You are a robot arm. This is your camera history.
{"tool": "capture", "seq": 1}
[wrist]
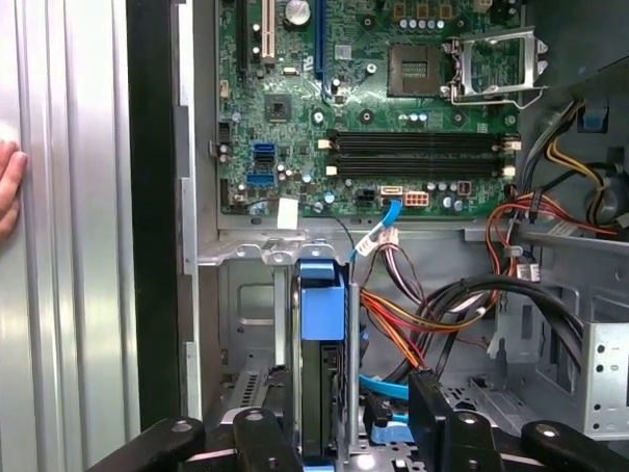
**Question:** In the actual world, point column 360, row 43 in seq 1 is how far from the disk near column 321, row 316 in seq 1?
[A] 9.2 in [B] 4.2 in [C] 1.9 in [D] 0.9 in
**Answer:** [A] 9.2 in

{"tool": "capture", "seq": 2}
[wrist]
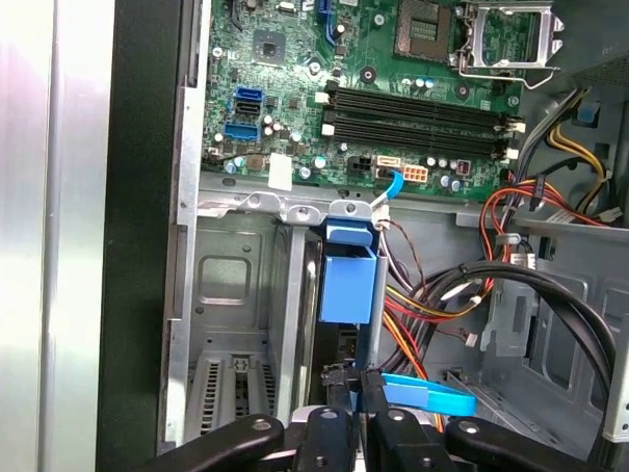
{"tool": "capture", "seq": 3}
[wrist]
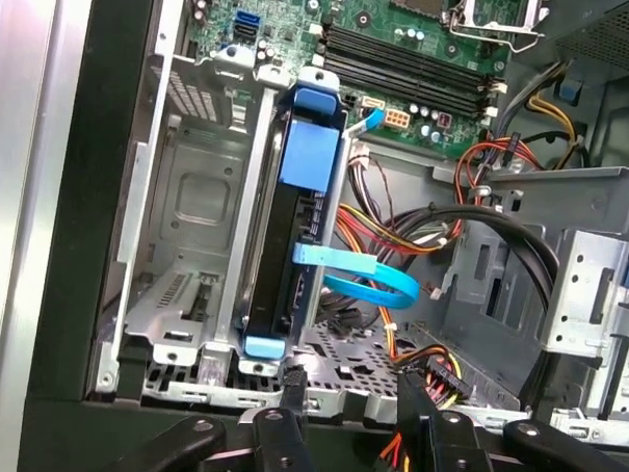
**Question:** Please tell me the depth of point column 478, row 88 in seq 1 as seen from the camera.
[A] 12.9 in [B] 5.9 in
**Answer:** [A] 12.9 in

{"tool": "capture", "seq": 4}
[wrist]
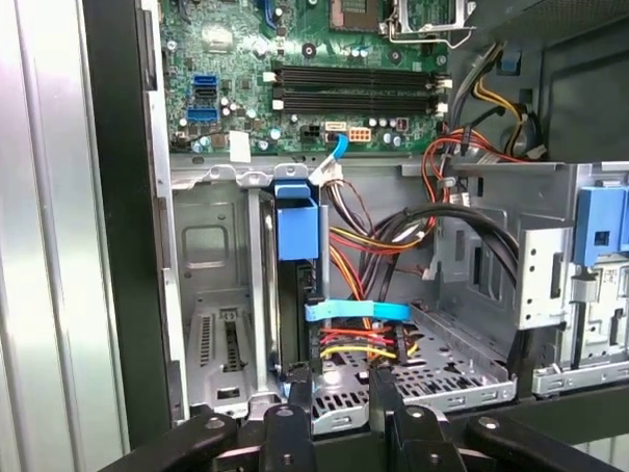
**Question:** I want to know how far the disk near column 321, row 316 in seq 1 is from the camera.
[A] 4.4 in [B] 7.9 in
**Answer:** [B] 7.9 in

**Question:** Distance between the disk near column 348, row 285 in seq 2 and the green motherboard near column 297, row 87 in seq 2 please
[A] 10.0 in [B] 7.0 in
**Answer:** [B] 7.0 in

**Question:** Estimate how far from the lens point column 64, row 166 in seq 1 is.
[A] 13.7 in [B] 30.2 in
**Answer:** [A] 13.7 in

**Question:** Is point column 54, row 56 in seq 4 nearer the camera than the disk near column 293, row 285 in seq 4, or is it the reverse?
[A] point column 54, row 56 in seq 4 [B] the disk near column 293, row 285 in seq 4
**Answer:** [A] point column 54, row 56 in seq 4

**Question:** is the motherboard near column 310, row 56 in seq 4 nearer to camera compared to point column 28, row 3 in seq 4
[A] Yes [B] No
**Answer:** [B] No

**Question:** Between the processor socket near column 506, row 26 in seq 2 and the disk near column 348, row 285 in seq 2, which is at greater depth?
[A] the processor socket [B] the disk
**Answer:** [A] the processor socket

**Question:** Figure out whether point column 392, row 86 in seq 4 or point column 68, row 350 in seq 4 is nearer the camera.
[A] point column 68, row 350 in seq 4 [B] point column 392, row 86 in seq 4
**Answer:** [A] point column 68, row 350 in seq 4

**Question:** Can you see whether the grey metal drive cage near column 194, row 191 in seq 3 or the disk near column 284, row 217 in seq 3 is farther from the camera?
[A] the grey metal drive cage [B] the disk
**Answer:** [A] the grey metal drive cage

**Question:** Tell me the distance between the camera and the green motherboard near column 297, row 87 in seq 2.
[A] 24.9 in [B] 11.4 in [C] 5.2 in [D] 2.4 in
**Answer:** [B] 11.4 in

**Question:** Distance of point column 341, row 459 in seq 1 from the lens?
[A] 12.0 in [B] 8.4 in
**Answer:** [B] 8.4 in

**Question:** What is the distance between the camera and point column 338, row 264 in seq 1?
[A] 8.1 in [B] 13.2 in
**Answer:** [A] 8.1 in

